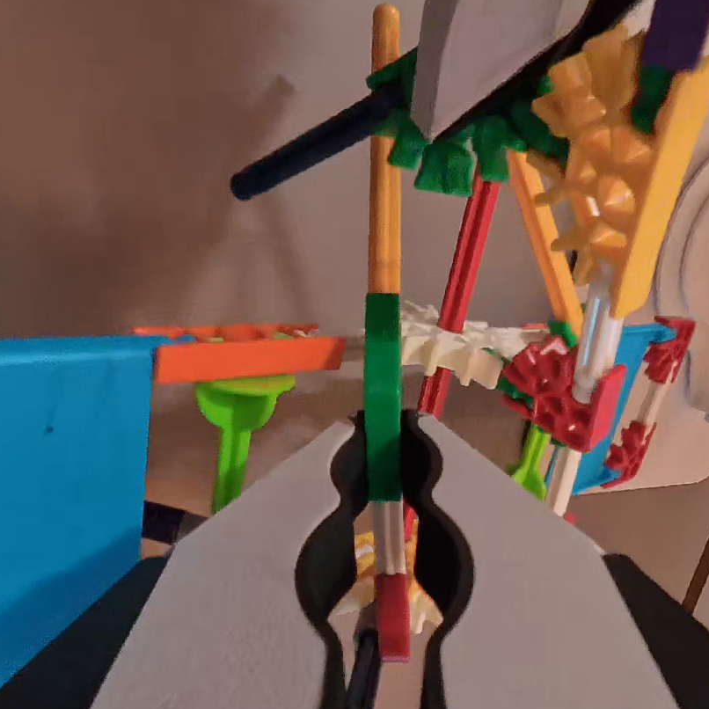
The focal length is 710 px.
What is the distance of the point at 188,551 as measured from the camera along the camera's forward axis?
0.304 feet

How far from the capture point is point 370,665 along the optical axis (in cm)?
13.3

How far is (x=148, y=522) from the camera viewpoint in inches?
5.91

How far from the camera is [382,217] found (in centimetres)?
14.5

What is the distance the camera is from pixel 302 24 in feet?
0.647

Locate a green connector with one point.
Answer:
(381, 367)

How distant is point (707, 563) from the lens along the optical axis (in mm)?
410

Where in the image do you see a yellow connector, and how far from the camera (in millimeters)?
[604, 157], 100 millimeters

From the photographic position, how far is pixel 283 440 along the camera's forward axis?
0.734 ft
